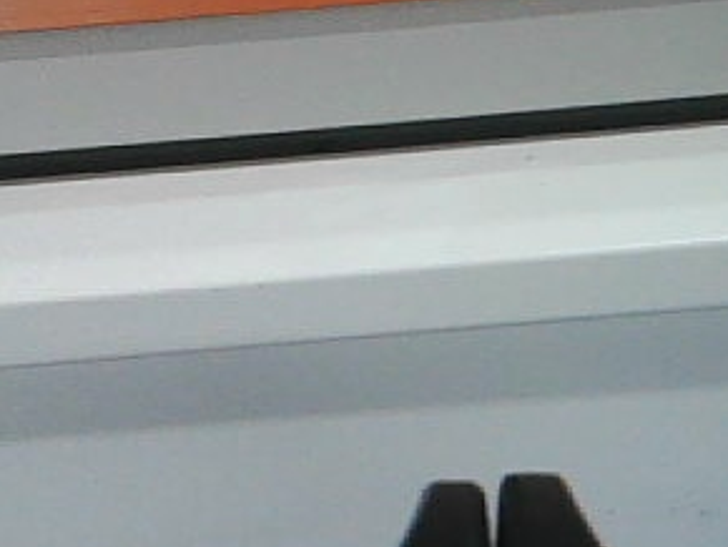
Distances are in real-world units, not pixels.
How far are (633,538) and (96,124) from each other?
19.5 centimetres

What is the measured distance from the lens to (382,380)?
0.341 m

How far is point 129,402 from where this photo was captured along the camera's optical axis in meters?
0.350

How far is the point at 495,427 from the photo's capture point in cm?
34.6

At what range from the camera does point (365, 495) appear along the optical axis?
36.0cm

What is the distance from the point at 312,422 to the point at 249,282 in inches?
2.00

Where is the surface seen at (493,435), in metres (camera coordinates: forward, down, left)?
(0.348, 0.045, -0.036)

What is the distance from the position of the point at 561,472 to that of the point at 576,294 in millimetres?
63

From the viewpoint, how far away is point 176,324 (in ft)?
1.079

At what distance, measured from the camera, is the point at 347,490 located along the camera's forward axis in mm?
359

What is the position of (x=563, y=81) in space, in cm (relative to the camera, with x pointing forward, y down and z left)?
(34.6, -5.5, -5.6)

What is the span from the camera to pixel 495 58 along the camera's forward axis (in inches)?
13.47

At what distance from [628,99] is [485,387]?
0.303ft

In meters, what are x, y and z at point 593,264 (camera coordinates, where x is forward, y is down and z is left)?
(0.311, -0.002, -0.058)

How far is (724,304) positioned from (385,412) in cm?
9.8

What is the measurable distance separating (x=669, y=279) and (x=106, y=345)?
14.7 cm

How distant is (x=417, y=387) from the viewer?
341mm

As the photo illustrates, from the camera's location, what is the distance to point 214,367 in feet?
1.122
